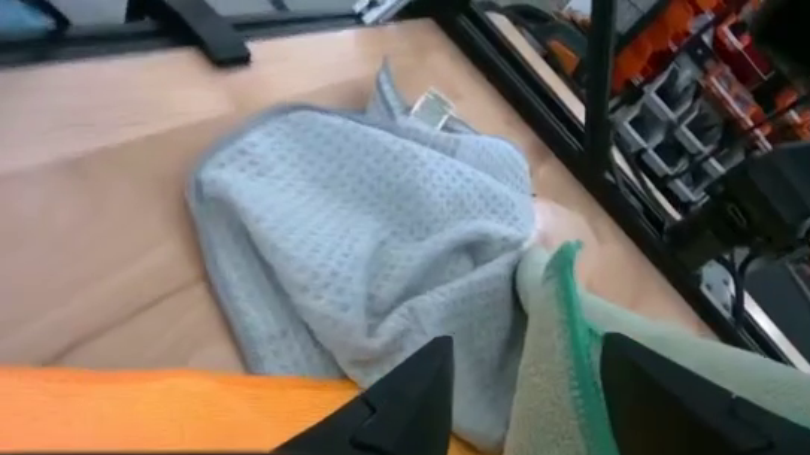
> In the camera on the hand, the orange towel @ [75, 410] is how much up or down from the gripper center line? Give it in mm. Just the number. Use signs: + is down.
34
> sideways + vertical offset from gripper axis to the white tag @ [433, 109]
Give it in mm. Just the number. Use signs: + is right and down.
(-45, -42)
> how far sideways is the orange towel @ [75, 410] from the tool tip
Give it in mm. Just the number. Positive means right.
-132
